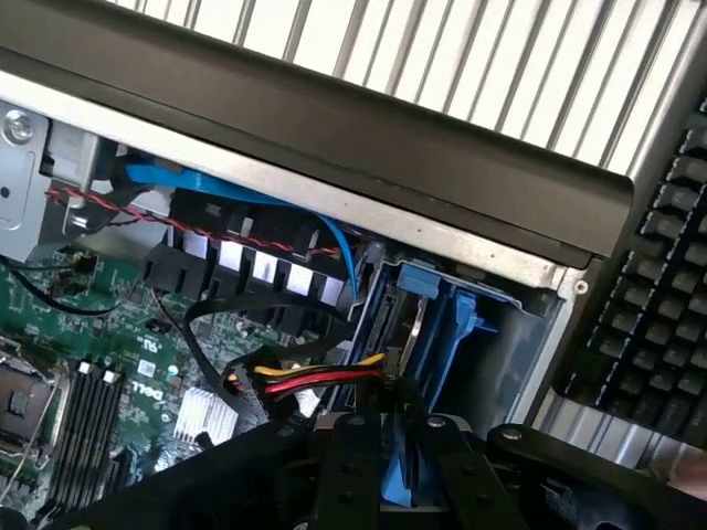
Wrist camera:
Query: Give me the range from the camera to the black keyboard at (652,298).
Result: ~0.288 m
Query: The spot at (618,340) from the spot at (117,325), distance?
Result: ~0.370 m
Query: How far is the spot at (32,377) beyond the disk at (411,334) as seen from the camera?
Result: ~0.163 m
Query: So how far away from us is the spot at (618,340) in this picture?
Result: ~0.293 m
Query: camera to the spot at (117,325) distance pls
Result: ~0.342 m
Query: depth from camera for the spot at (425,212)
Result: ~0.158 m
